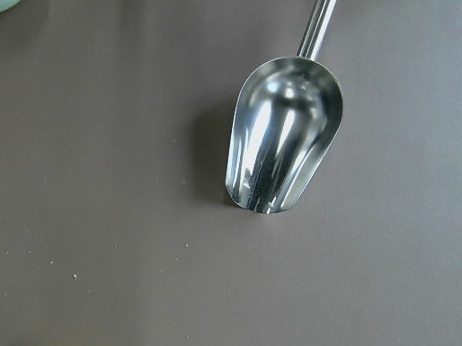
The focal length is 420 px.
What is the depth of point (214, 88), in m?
0.425
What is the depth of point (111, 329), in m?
0.398
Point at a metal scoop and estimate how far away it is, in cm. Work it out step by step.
Pixel: (283, 135)
Edges: (245, 81), (342, 101)
Size in pixels = √((342 − 245)² + (101 − 81)²) = 99 px
Real size ≈ 8.8 cm
Distance from the camera = focal length × real size / size in pixels = 420 × 8.8 / 99 = 37.3 cm
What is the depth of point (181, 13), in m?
0.437
